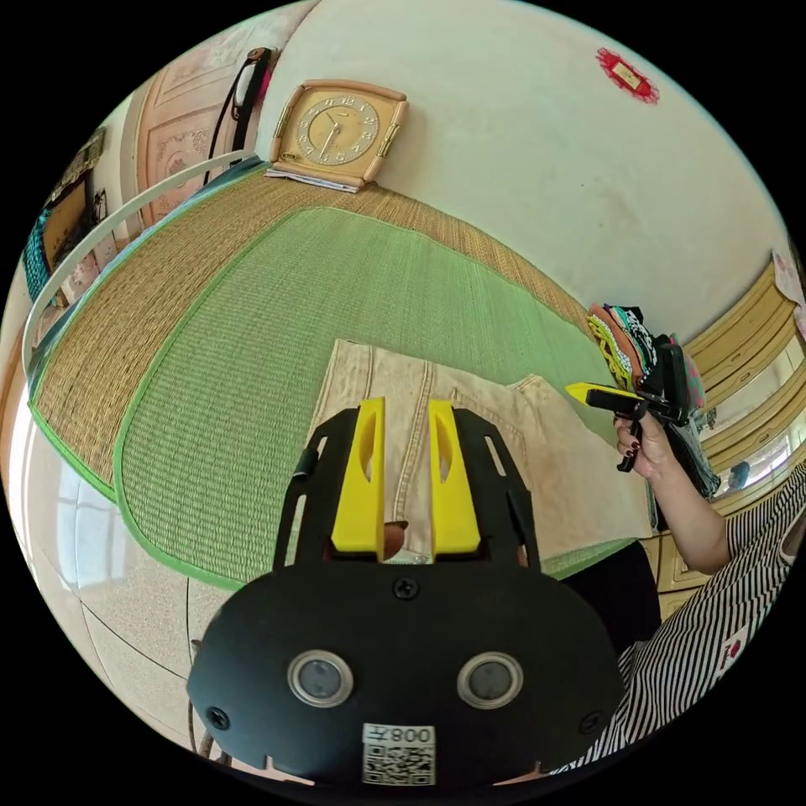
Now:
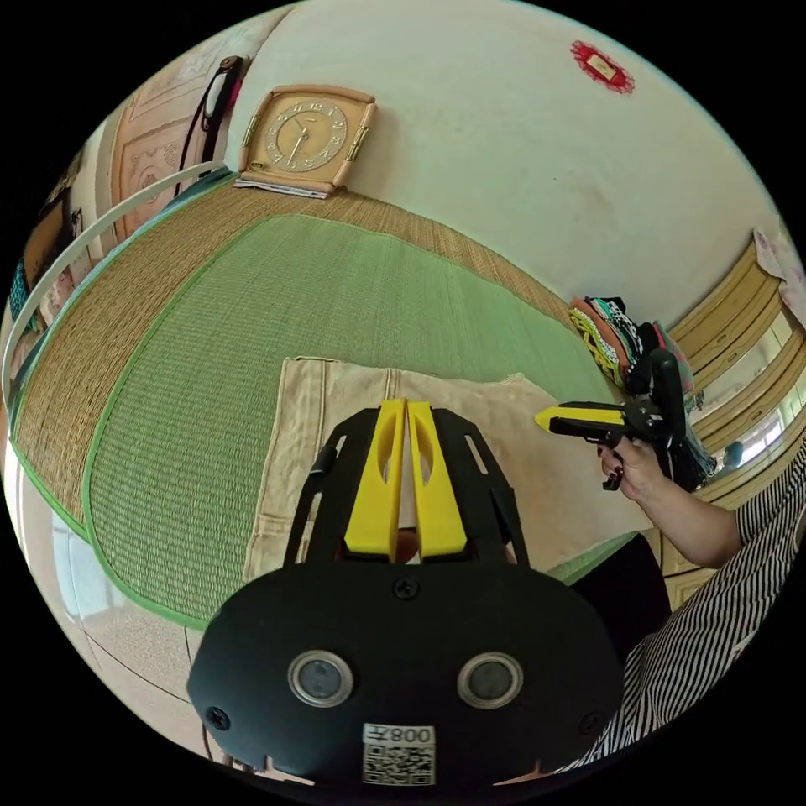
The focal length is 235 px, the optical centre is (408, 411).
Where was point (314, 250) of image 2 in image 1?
[348, 244]
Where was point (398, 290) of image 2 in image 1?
[425, 287]
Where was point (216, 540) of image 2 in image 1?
[252, 500]
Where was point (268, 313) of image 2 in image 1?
[306, 301]
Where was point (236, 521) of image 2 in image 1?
[273, 484]
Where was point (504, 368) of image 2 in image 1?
[519, 367]
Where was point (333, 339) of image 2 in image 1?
[366, 329]
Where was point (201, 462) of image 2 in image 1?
[243, 430]
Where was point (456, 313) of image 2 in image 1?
[478, 312]
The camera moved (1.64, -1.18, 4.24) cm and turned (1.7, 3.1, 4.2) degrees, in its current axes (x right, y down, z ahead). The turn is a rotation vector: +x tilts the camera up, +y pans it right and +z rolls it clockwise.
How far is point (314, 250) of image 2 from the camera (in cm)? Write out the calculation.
In image 1: (348, 244)
Lens distortion: too large to triangulate
Depth ~ 47.9 cm
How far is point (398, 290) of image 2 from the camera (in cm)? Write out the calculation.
In image 1: (425, 287)
Lens distortion: too large to triangulate
Depth ~ 52.0 cm
